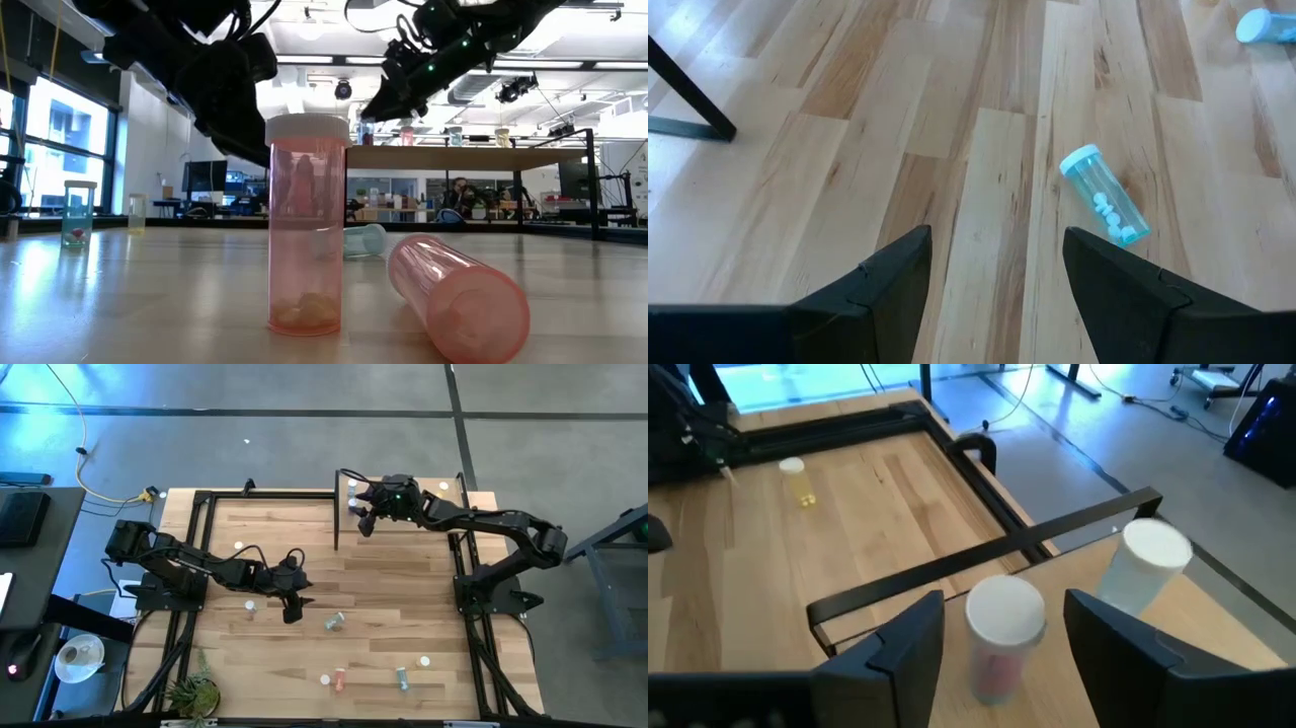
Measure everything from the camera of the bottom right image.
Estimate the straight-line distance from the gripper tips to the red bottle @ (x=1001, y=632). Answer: 0.5 inches
